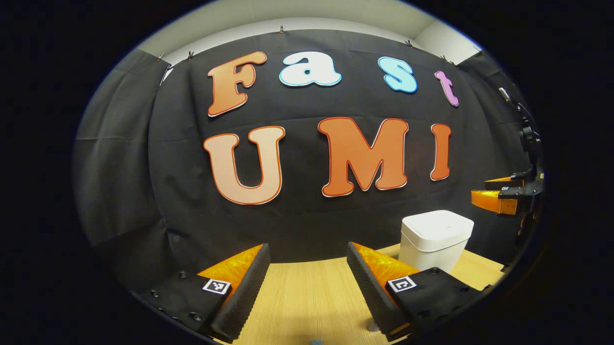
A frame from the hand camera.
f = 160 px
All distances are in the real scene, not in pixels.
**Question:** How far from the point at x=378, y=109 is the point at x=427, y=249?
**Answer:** 52.7 cm

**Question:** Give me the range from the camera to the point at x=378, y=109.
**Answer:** 49.2 cm

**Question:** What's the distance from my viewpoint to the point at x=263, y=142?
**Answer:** 48.8 cm

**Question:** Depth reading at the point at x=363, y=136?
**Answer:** 49.4 cm

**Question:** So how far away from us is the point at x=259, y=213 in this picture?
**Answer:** 50.6 cm

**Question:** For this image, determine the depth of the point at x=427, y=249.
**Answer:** 25.0 cm

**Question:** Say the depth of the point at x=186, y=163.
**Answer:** 47.3 cm

